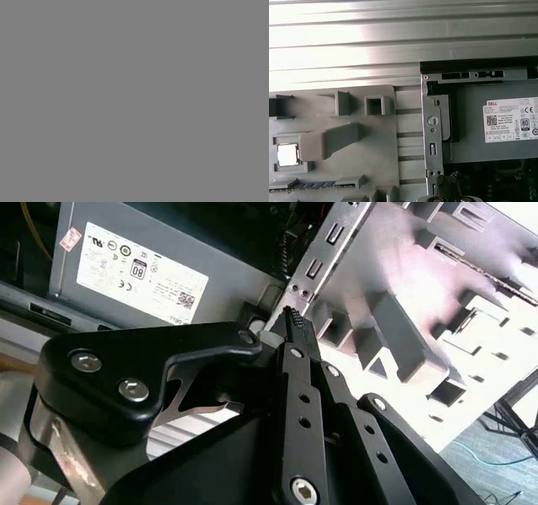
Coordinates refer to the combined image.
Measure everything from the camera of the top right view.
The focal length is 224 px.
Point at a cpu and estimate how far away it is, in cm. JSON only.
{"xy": [287, 154], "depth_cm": 35.7}
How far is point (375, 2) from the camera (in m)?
0.388
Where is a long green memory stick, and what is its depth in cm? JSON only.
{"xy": [310, 185], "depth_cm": 35.5}
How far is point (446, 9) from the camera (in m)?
0.389
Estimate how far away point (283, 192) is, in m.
0.347
